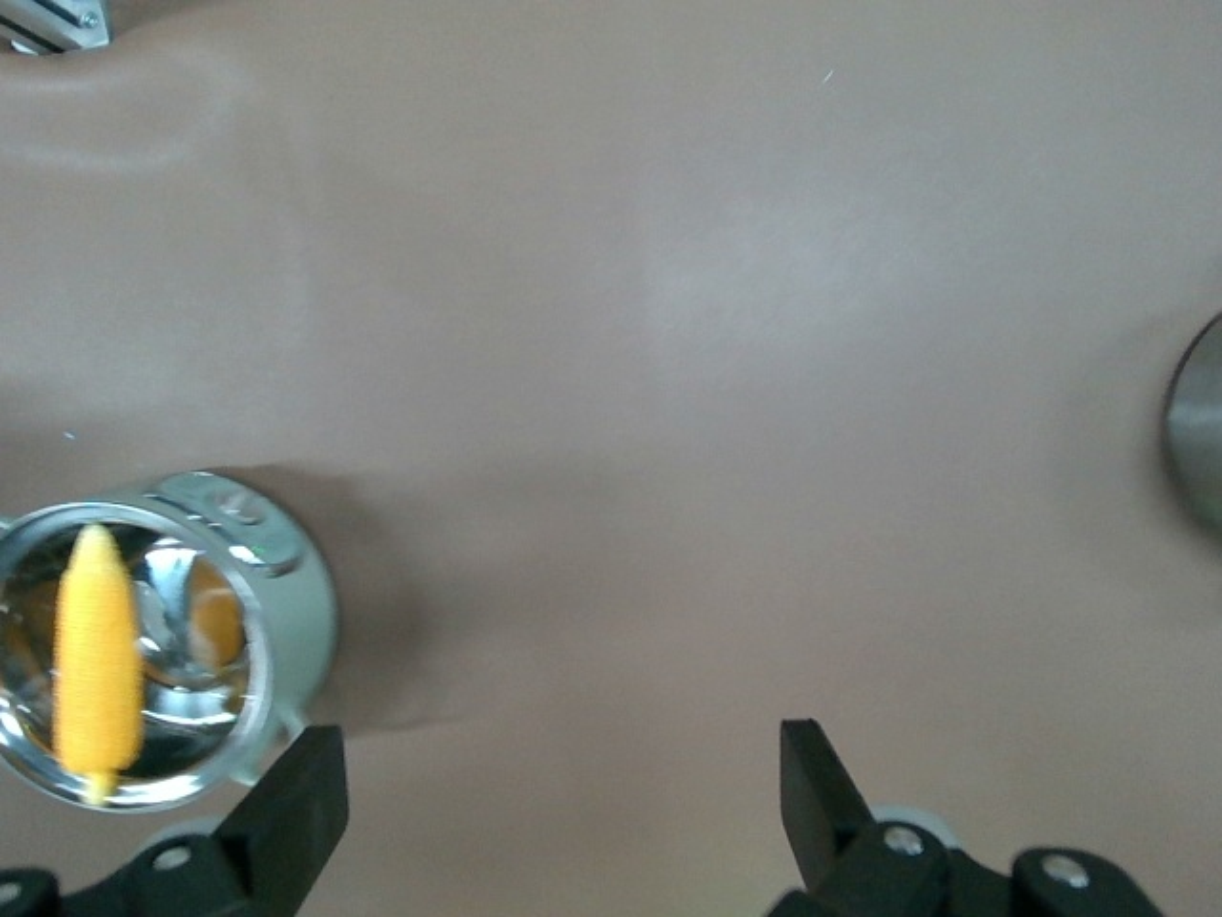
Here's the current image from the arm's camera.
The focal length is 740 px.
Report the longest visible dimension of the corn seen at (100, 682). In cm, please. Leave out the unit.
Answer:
20.4
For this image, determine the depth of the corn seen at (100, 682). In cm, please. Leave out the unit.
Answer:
51.3
